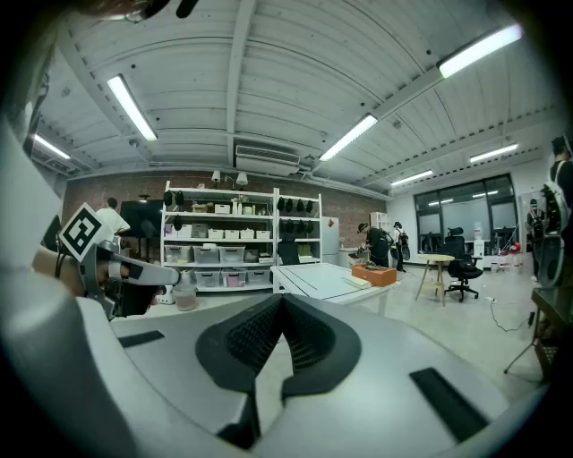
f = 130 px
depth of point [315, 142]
2.43 m.
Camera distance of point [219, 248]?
2.08 m.
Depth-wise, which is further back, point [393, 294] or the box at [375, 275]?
Point [393, 294].
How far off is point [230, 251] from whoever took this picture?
2.12 m.
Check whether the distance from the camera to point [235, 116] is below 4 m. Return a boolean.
True
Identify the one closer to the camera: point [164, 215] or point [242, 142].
Point [164, 215].
